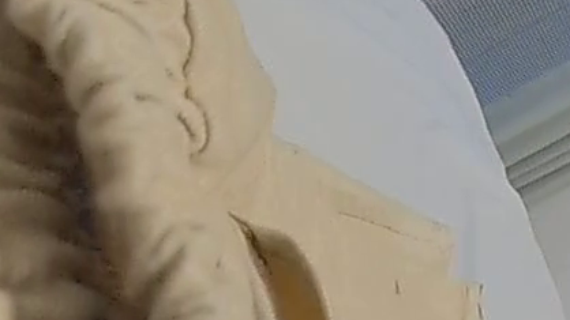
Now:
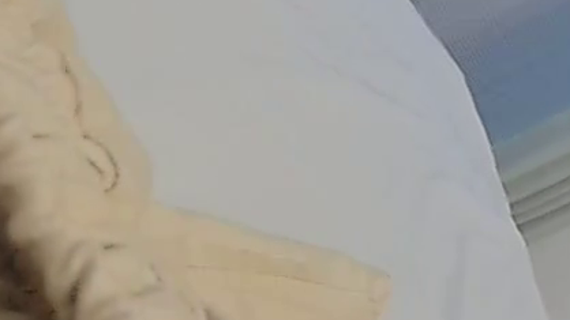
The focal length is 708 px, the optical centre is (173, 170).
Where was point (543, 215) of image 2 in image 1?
[533, 181]
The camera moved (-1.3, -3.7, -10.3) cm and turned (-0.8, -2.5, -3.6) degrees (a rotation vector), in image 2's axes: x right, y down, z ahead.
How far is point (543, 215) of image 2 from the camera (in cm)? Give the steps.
Match in image 1: (533, 181)
Lens distortion: too large to triangulate
Depth ≈ 200.9 cm
